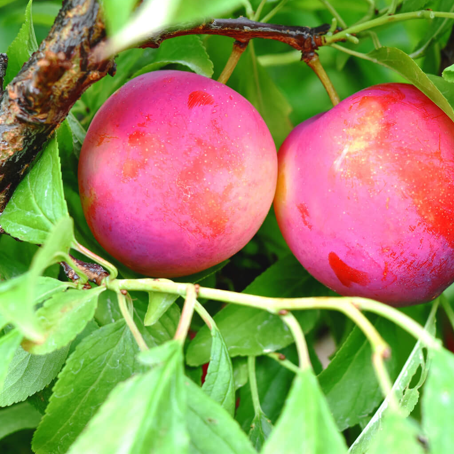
In this picture, how far from the camera is the pink plum at [381, 195]? A rough figure will do.
=> The pink plum at [381, 195] sits about 19 centimeters away.
Let me know the depth of the spot at [432, 148]. A rough figure will do.
=> It's about 19 centimeters away.
Guess how far the spot at [445, 145] is from the lens. A rough figure will do.
=> It's about 19 centimeters away.
Let me know the depth of the spot at [413, 167]. A rough figure will do.
=> The spot at [413, 167] sits about 19 centimeters away.
Estimate depth: the spot at [351, 148]. A rough figure will do.
=> 19 centimeters.
Please estimate how far the spot at [445, 145] lies from the spot at [413, 167]. A rough figure will do.
=> Roughly 1 centimeter in a straight line.
